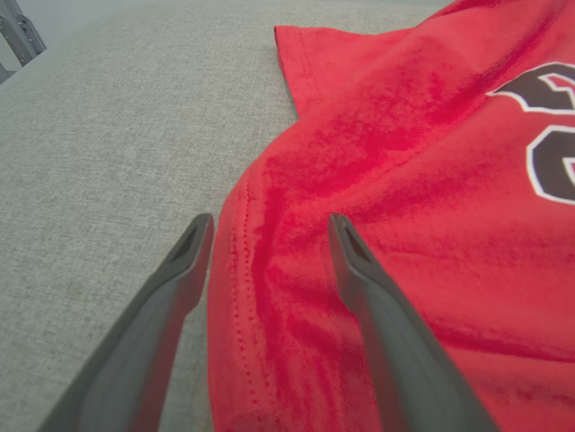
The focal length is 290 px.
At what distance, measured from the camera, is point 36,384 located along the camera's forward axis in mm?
93

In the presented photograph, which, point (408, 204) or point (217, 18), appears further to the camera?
point (217, 18)

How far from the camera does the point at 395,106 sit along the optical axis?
14.7cm

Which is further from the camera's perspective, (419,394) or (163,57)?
(163,57)

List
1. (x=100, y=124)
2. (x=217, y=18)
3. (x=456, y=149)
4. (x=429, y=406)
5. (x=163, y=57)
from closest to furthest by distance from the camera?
(x=429, y=406) → (x=456, y=149) → (x=100, y=124) → (x=163, y=57) → (x=217, y=18)

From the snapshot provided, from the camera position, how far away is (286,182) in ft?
0.410

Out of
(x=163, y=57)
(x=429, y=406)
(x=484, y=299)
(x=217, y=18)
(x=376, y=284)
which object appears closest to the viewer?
(x=429, y=406)

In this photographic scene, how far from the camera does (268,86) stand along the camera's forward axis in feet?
0.591

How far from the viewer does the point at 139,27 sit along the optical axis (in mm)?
250

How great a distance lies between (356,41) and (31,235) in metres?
0.223

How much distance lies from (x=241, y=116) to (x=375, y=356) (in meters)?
0.137

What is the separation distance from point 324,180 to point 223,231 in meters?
0.050

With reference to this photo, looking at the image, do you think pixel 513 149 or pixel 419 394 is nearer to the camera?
pixel 419 394

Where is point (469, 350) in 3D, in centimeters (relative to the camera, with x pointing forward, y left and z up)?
(9.8, -5.8, -4.3)

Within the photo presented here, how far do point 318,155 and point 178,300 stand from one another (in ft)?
0.280

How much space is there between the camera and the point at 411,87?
0.497ft

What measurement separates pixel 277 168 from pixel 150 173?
2.63 inches

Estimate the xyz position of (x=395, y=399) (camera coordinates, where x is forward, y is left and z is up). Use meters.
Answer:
(0.062, -0.022, -0.038)

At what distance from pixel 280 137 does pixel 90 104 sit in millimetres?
139

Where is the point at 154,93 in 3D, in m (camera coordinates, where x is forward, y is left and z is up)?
(0.180, 0.086, 0.080)

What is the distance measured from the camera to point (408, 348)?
0.065 metres

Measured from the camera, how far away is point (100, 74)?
200mm

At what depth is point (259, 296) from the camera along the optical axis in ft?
0.330
